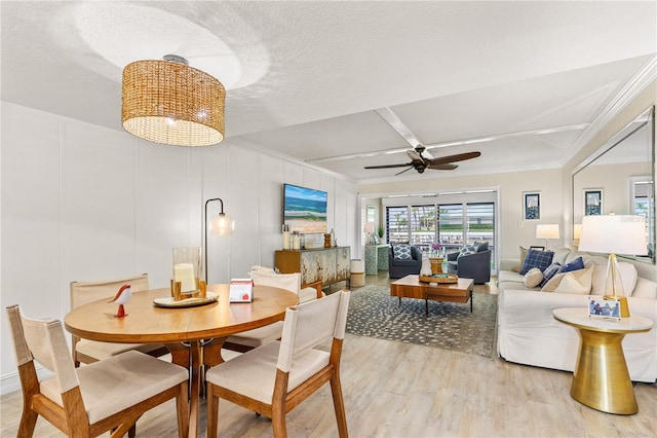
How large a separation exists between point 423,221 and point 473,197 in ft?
5.21

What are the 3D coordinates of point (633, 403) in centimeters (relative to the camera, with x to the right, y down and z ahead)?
(193, 116, 203)

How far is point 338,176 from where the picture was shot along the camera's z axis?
286 inches

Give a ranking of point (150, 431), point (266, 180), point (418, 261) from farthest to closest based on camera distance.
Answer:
point (418, 261), point (266, 180), point (150, 431)

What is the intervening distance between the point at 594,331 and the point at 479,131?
2.79 meters

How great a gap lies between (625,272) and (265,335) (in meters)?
2.82

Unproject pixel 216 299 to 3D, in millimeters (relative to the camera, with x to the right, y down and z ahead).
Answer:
(-669, 479, 1909)

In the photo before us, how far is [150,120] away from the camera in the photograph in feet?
6.08

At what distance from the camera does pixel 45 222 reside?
2.62 m

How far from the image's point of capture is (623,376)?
2.04 metres

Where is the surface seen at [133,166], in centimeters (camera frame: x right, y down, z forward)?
(-197, -54, 325)

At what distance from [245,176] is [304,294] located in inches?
81.5

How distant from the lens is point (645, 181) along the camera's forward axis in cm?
260

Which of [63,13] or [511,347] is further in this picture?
[511,347]

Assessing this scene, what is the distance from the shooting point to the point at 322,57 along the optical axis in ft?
6.11

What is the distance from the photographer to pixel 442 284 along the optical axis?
437 centimetres

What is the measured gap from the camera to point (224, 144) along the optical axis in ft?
14.0

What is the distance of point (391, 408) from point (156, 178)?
3.13 metres

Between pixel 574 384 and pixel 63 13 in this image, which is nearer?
pixel 63 13

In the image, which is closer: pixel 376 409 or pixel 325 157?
pixel 376 409

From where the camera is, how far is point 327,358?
172 centimetres

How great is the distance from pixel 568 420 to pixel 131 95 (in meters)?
3.05

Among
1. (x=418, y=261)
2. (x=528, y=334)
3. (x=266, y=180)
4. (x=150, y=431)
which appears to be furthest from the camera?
(x=418, y=261)
